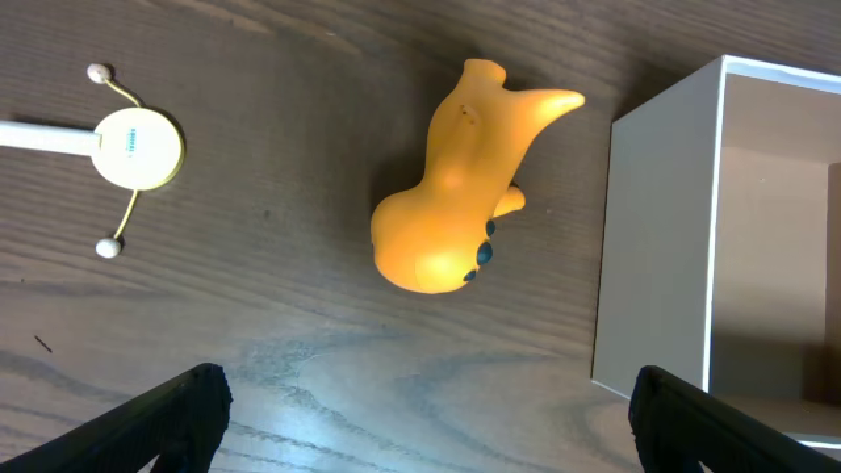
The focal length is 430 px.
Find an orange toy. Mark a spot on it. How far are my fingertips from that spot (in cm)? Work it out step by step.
Where the fingertips would meet: at (419, 388), depth ≈ 9.5 cm
Orange toy: at (434, 227), depth ≈ 22.3 cm
Forward = object depth − fingertip depth = 22.3 − 9.5 = 12.8 cm
Right of the fingertips ≈ 0.6 cm
Down from the fingertips ≈ -3.8 cm
Total distance = √(forward² + right² + down²) = √(12.8² + 0.6² + (-3.8)²) = 13.4 cm
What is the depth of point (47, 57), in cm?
26.5
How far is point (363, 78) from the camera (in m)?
0.290
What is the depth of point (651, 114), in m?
0.265
